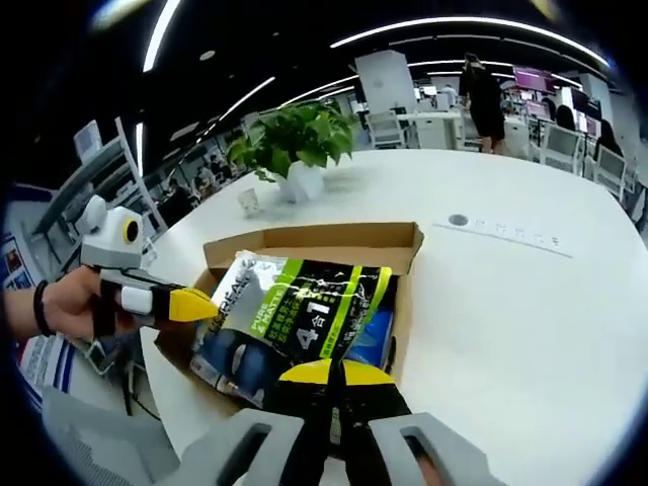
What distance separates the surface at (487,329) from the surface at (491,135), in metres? Just about 2.73 m.
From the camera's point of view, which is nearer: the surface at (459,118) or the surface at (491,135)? The surface at (491,135).
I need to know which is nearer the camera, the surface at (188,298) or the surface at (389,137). The surface at (188,298), it seems.
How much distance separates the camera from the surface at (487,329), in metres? I'd say 0.19 m.
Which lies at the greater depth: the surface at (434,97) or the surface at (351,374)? The farther one is the surface at (434,97).
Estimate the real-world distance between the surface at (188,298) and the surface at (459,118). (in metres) roughly 3.24 m
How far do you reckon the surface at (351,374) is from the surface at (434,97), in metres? About 5.88 m, straight-line.
